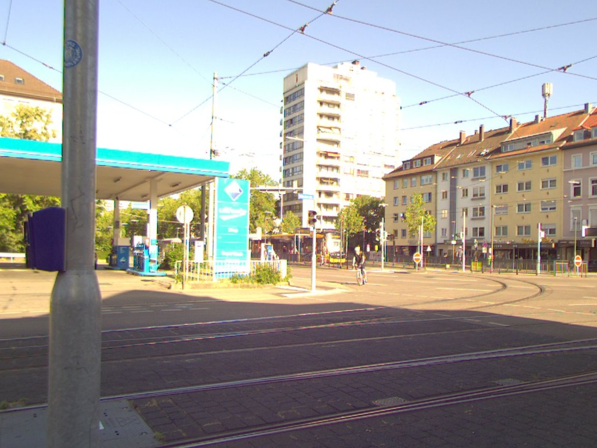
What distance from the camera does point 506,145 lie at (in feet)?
234

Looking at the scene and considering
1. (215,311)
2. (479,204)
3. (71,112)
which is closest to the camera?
(71,112)

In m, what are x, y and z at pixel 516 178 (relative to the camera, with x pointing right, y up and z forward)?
(28.82, 5.76, 68.96)

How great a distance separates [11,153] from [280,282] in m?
11.4

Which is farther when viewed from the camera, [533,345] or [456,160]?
[456,160]

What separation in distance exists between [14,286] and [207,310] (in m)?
8.34

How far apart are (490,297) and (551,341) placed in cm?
743

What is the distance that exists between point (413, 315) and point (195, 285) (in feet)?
30.9

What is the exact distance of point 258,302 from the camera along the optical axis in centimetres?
1363

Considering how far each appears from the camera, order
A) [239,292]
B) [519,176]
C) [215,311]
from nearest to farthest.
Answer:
[215,311] → [239,292] → [519,176]

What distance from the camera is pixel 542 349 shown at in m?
7.20

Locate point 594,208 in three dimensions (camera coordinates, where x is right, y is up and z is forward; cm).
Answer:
(3406, 167, 5978)

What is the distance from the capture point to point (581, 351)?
7021mm

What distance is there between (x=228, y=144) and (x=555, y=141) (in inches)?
1908

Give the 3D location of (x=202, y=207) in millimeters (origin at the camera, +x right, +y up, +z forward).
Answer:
(-6217, 991, 34009)

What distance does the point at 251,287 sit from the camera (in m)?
17.9

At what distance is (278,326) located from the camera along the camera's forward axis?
887cm

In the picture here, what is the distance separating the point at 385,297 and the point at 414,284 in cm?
745

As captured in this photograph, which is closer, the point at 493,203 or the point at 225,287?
the point at 225,287

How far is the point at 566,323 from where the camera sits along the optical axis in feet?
32.3

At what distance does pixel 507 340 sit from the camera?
25.8 feet

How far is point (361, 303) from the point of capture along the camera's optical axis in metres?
12.9
